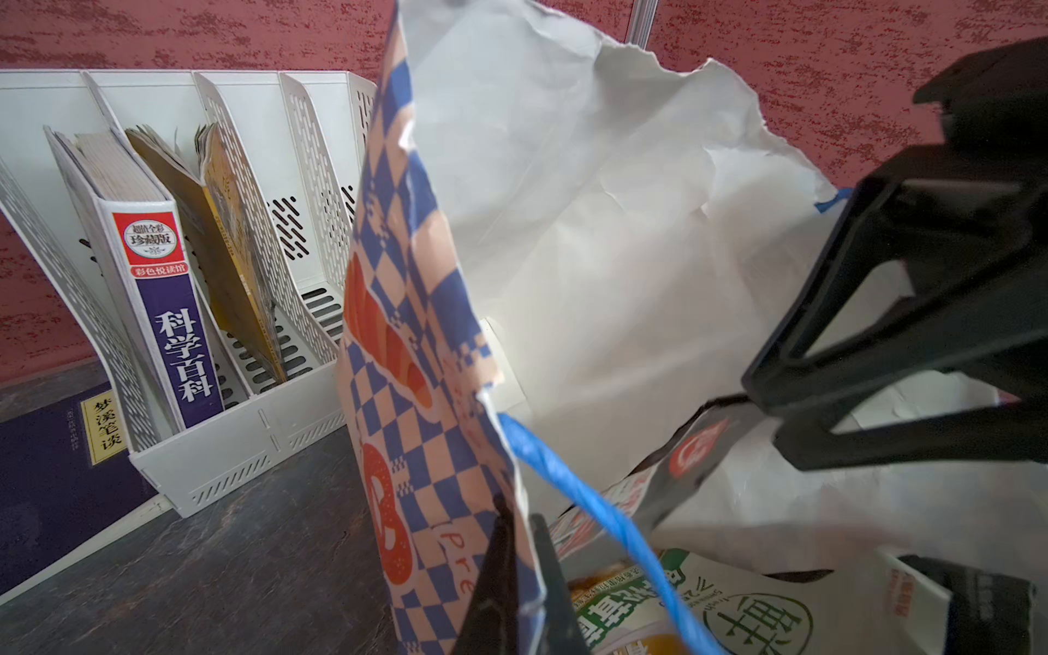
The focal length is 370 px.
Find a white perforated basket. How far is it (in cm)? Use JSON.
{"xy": [296, 169], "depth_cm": 48.1}
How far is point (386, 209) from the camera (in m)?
0.091
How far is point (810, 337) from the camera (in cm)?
11.1
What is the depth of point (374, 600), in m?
0.299
